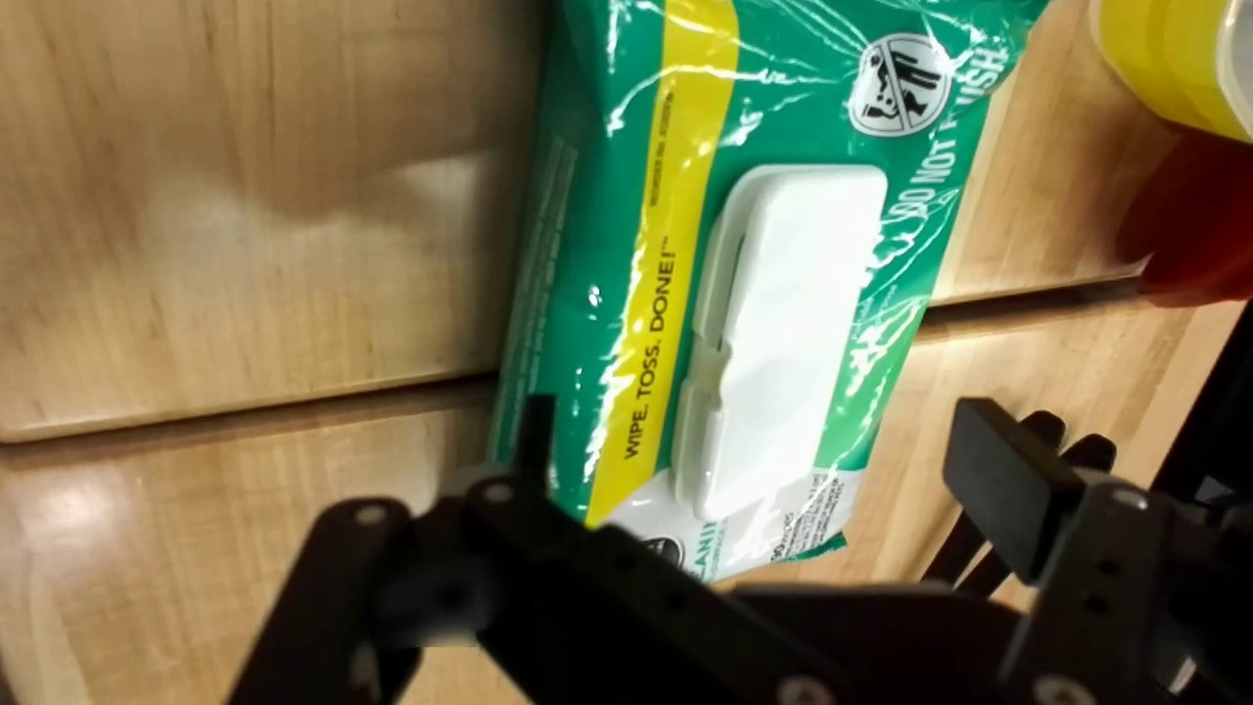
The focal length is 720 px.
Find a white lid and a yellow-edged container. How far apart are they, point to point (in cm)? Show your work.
White lid: at (794, 236), depth ≈ 19.5 cm
Yellow-edged container: at (1177, 42), depth ≈ 23.1 cm
Offset in the image plane ≈ 14.8 cm
Depth offset = 23.1 - 19.5 = 3.6 cm
Distance = √(offset in the image plane² + depth offset²) = √(14.8² + 3.6²) = 15.2 cm
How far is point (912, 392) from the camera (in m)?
0.33
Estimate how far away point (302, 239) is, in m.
0.20
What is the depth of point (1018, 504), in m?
0.13
